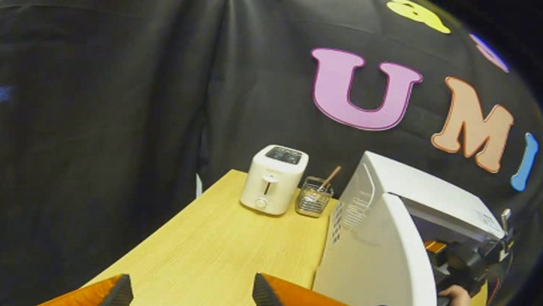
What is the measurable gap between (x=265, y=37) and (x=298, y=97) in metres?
0.249

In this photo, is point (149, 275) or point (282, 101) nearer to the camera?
point (149, 275)

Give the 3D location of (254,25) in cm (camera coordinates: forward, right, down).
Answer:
(70.9, -1.5, -48.9)

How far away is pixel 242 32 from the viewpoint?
726 millimetres

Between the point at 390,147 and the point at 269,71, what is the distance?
0.471 meters

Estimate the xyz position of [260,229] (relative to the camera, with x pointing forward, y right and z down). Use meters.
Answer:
(0.542, -0.021, 0.204)

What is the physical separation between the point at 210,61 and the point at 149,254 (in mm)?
693

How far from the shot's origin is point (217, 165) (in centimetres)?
85.9

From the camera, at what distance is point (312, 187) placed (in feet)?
2.207

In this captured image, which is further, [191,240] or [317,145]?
[317,145]

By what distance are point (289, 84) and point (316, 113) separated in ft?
0.424

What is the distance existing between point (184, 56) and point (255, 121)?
0.327m

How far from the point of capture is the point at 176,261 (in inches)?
14.61

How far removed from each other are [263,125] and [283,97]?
12.6 cm

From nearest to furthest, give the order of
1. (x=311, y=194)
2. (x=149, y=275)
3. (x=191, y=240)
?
(x=149, y=275)
(x=191, y=240)
(x=311, y=194)

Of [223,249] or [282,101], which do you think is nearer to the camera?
[223,249]

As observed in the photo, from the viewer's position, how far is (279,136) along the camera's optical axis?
2.590 ft

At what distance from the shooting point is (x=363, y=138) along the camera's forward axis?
2.406 feet

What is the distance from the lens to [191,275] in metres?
0.351

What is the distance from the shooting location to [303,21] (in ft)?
2.170

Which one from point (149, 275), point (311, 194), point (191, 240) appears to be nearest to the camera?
point (149, 275)

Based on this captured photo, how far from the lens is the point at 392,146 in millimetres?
717

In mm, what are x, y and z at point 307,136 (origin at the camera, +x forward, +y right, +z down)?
(771, 118, -61)
